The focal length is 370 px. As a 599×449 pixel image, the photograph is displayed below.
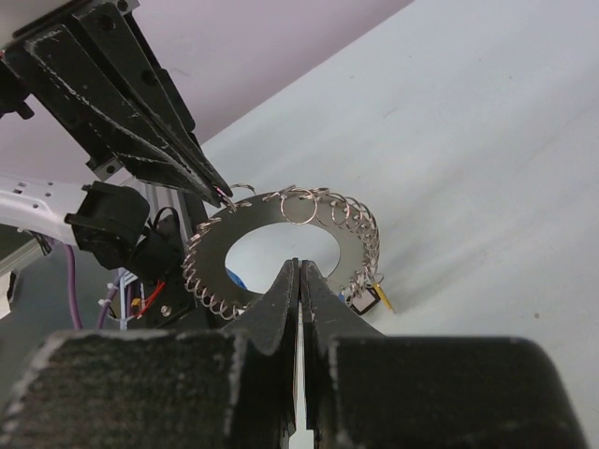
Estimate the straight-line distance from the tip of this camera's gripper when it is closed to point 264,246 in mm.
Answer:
337

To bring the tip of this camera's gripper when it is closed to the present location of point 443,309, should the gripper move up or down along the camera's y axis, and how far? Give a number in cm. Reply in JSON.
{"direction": "down", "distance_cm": 6.0}

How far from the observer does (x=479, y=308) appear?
0.33 meters

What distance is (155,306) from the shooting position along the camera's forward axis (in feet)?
1.59

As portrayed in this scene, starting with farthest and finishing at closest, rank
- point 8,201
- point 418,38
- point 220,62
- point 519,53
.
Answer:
point 220,62 → point 418,38 → point 519,53 → point 8,201

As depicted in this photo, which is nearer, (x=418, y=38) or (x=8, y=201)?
(x=8, y=201)

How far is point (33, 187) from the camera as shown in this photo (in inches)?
16.42

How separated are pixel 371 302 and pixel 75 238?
1.128ft

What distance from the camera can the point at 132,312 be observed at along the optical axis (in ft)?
1.67

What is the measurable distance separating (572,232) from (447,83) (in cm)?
28.3

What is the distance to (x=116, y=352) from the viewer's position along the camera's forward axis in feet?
0.11

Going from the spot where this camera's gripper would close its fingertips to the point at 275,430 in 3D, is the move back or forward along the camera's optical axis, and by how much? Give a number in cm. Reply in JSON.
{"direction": "back", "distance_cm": 8.5}

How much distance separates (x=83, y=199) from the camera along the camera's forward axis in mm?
428

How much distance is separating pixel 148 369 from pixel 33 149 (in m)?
0.80

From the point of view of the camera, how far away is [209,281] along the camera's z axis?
267mm

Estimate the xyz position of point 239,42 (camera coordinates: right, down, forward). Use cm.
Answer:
(-11.9, -33.8, 66.8)

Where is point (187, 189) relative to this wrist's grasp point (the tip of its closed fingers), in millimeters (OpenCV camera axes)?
(-78, -42, 101)

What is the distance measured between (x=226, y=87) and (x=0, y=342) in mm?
597

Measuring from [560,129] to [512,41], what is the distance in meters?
0.19

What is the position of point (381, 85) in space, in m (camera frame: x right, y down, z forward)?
(0.123, -0.224, 0.580)

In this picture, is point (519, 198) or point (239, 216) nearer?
point (239, 216)

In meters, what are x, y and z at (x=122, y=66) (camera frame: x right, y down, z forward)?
(-0.104, -0.091, 0.207)

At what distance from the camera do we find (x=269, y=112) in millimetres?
675

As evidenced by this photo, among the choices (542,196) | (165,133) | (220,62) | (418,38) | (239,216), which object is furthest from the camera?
(220,62)

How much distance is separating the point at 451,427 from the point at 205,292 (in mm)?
257

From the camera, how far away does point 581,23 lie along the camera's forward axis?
479 millimetres

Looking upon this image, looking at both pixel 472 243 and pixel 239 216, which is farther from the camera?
pixel 472 243
